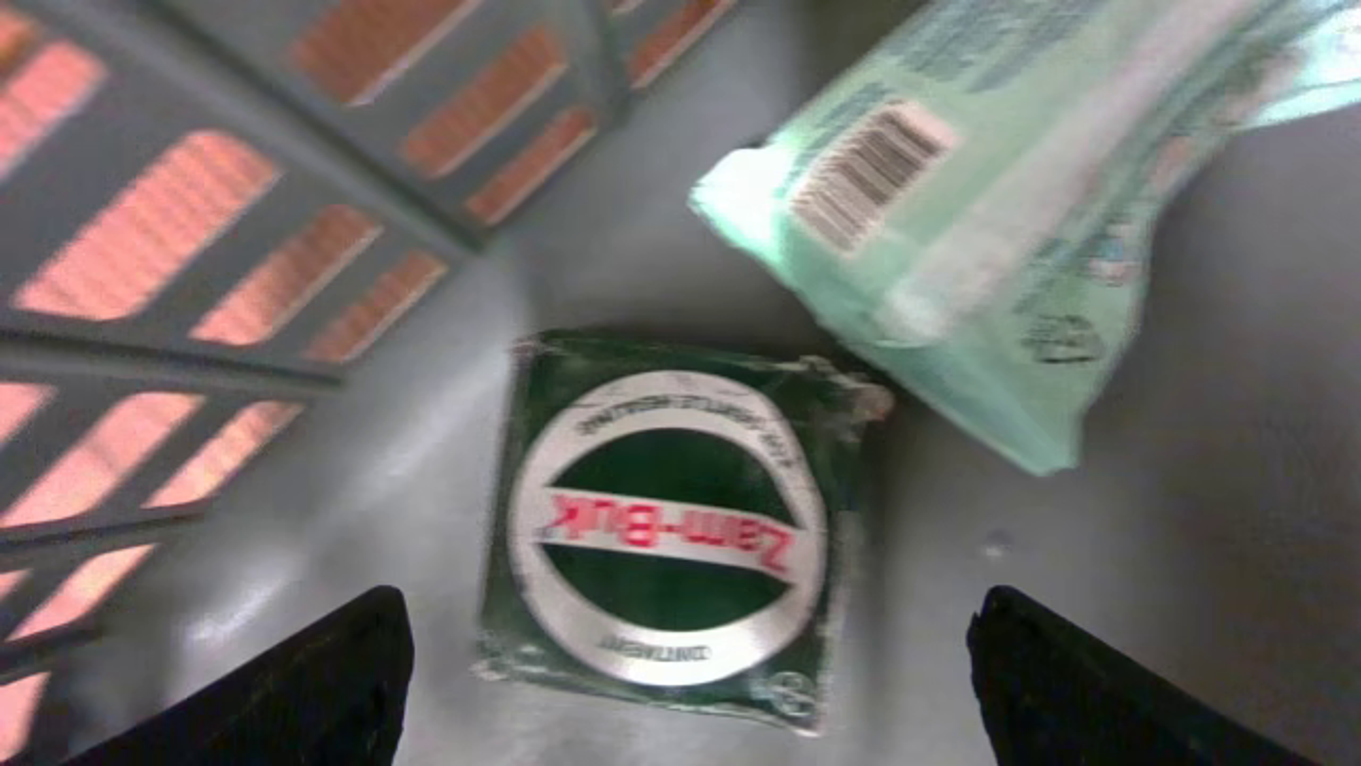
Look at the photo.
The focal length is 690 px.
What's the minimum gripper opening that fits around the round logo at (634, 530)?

Best guess: 5.6 centimeters.

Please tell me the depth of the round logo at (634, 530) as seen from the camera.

12.3 centimeters from the camera.

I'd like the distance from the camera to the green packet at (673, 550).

Estimated at 12.3 centimeters.

